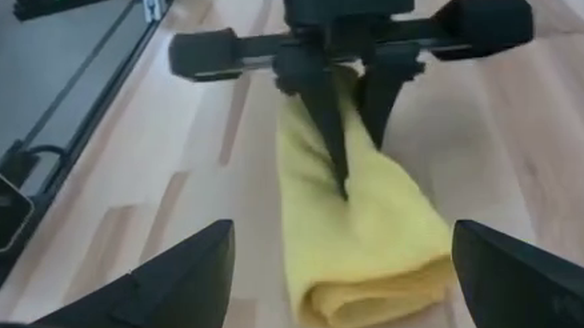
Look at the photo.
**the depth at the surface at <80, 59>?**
19.7 in

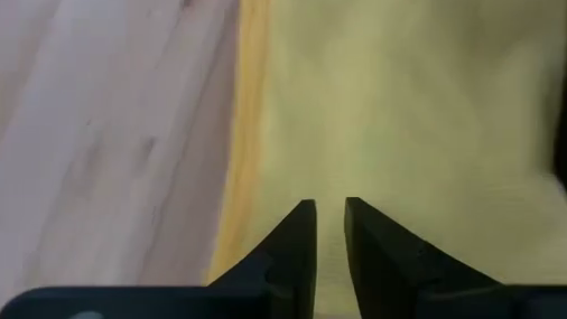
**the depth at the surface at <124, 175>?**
6.3 in

